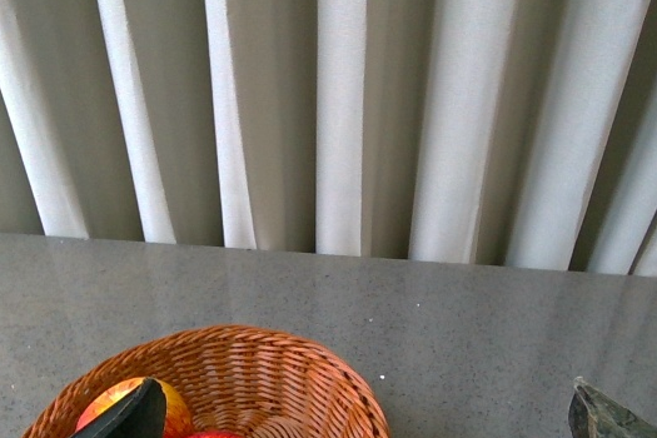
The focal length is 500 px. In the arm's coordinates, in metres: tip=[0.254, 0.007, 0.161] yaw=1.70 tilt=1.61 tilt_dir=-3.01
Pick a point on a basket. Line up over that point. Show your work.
Basket: pixel (269, 386)
Going straight down, the gripper lands: below the image
Error right in the image ≈ -0.042 m
Error up in the image ≈ 0.246 m
Image right, in the arm's axes = (cos(yaw), sin(yaw)) = (cos(1.70), sin(1.70)) = (-0.129, 0.992)
Image up, in the arm's axes = (-sin(yaw), cos(yaw)) = (-0.992, -0.129)
Move = error right · image right + error up · image up = -0.042 · (-0.129, 0.992) + 0.246 · (-0.992, -0.129) = (-0.239, -0.073) m
Goal = tip + move = (0.254, 0.007) + (-0.239, -0.073) = (0.015, -0.066) m
Distance to move = √((-0.239)² + (-0.073)²) = 0.250 m
Lined up before the move (within 0.02 m)? 0.250 ≥ 0.02, so no
